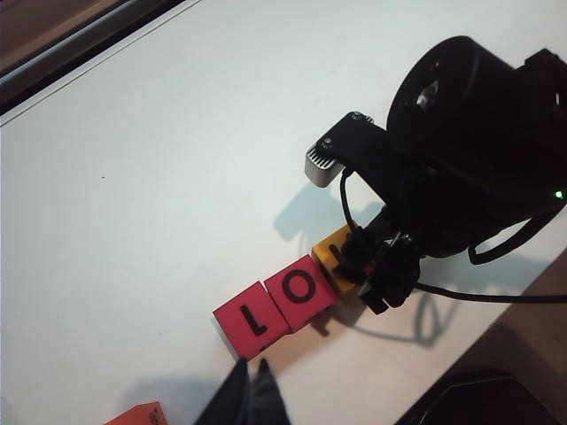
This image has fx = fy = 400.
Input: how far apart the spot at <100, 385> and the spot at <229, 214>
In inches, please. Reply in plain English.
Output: The 3D distance between the spot at <100, 385> and the spot at <229, 214> comes to 8.5 inches.
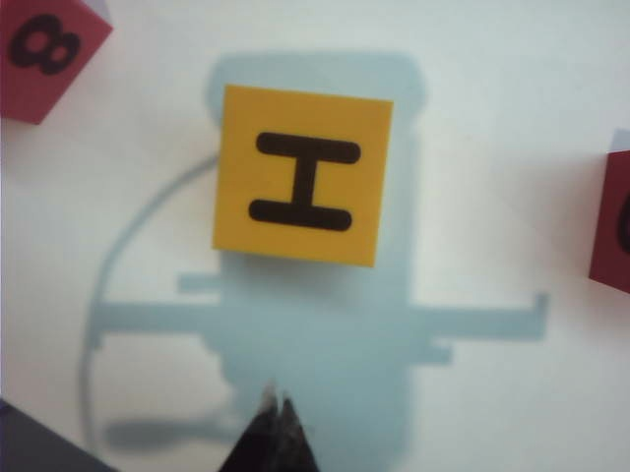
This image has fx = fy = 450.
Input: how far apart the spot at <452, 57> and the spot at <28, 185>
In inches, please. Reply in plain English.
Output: The 3D distance between the spot at <452, 57> and the spot at <28, 185> comes to 6.9 inches.
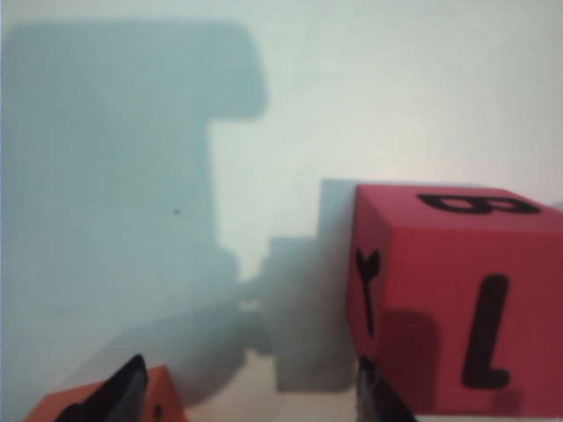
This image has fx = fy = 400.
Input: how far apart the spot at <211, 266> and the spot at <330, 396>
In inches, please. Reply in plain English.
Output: The 3D distance between the spot at <211, 266> and the spot at <330, 396> comes to 2.9 inches.
